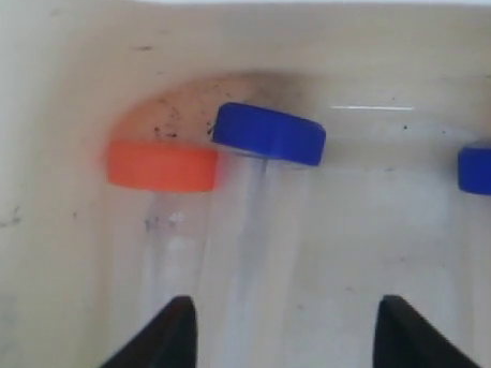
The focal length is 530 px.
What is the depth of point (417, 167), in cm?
17.5
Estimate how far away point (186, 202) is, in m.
0.18
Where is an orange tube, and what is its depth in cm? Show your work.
Pixel: (163, 165)
Opposite edges: (104, 161), (218, 172)
Size in pixels = √((218 − 104)² + (172 − 161)²) = 115 px
True size ≈ 3.5 cm
Distance from the camera = focal length × true size / size in pixels = 530 × 3.5 / 115 = 16.1 cm
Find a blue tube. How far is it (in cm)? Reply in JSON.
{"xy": [270, 135], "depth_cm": 15.4}
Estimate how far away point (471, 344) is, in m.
0.18
